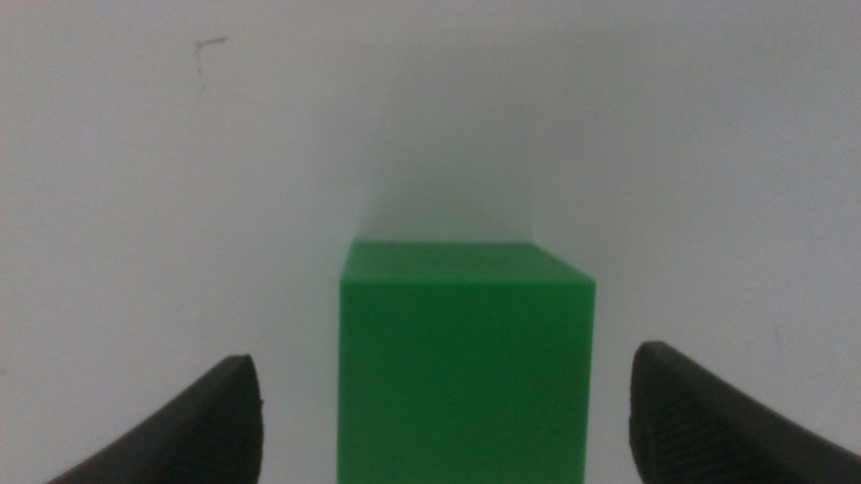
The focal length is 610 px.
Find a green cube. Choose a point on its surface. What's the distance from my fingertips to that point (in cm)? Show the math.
Where the fingertips would meet: pixel (450, 401), depth ≈ 11.9 cm
Green cube: pixel (467, 313), depth ≈ 13.6 cm
Forward = object depth - fingertip depth = 13.6 - 11.9 = 1.7 cm
Right of the fingertips ≈ 0.4 cm
Down from the fingertips ≈ -1.5 cm
Total distance = √(forward² + right² + down²) = √(1.7² + 0.4² + (-1.5)²) = 2.3 cm
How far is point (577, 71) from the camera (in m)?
0.165
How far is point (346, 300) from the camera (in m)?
0.132
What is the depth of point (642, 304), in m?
0.178
